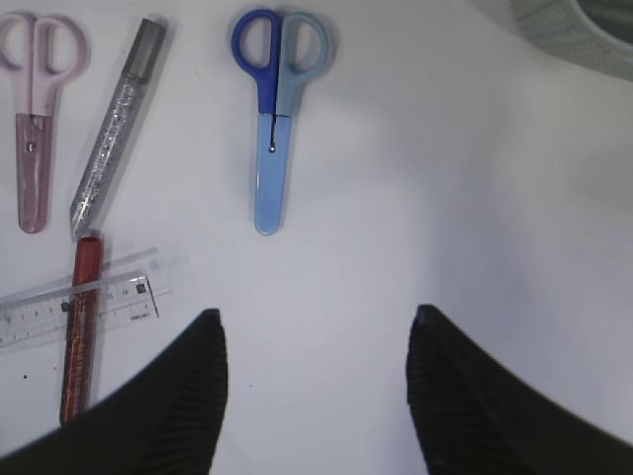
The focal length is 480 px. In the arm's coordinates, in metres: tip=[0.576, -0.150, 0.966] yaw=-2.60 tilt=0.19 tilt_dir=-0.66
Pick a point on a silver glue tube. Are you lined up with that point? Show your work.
Silver glue tube: pixel (129, 94)
Where the gripper would land: (328, 193)
Error right in the picture ~ -0.110 m
Error up in the picture ~ 0.054 m
Picture right, in the arm's axes = (cos(yaw), sin(yaw)) = (cos(-2.60), sin(-2.60)) = (-0.857, -0.516)
Picture up, in the arm's axes = (-sin(yaw), cos(yaw)) = (0.516, -0.857)
Move = error right * picture right + error up * picture up = -0.110 * (-0.857, -0.516) + 0.054 * (0.516, -0.857) = (0.122, 0.010) m
New position = tip + move = (0.576, -0.150) + (0.122, 0.010) = (0.698, -0.140) m
Length of the move = sqrt(0.122**2 + 0.010**2) = 0.122 m
Lined up (within 0.02 m)? 0.122 >= 0.02, so no
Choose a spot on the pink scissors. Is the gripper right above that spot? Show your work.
Pink scissors: pixel (36, 81)
Where the gripper would land: (328, 193)
Error right in the picture ~ -0.167 m
Error up in the picture ~ 0.061 m
Picture right, in the arm's axes = (cos(yaw), sin(yaw)) = (cos(-2.60), sin(-2.60)) = (-0.857, -0.516)
Picture up, in the arm's axes = (-sin(yaw), cos(yaw)) = (0.516, -0.857)
Move = error right * picture right + error up * picture up = -0.167 * (-0.857, -0.516) + 0.061 * (0.516, -0.857) = (0.175, 0.034) m
New position = tip + move = (0.576, -0.150) + (0.175, 0.034) = (0.751, -0.116) m
Length of the move = sqrt(0.175**2 + 0.034**2) = 0.178 m
Lined up (within 0.02 m)? 0.178 >= 0.02, so no
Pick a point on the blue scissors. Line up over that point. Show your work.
Blue scissors: pixel (280, 81)
Where the gripper would land: (328, 193)
Error right in the picture ~ -0.027 m
Error up in the picture ~ 0.062 m
Picture right, in the arm's axes = (cos(yaw), sin(yaw)) = (cos(-2.60), sin(-2.60)) = (-0.857, -0.516)
Picture up, in the arm's axes = (-sin(yaw), cos(yaw)) = (0.516, -0.857)
Move = error right * picture right + error up * picture up = -0.027 * (-0.857, -0.516) + 0.062 * (0.516, -0.857) = (0.055, -0.039) m
New position = tip + move = (0.576, -0.150) + (0.055, -0.039) = (0.631, -0.189) m
Length of the move = sqrt(0.055**2 + (-0.039)**2) = 0.067 m
Already lined up (within 0.02 m)? 0.067 >= 0.02, so no
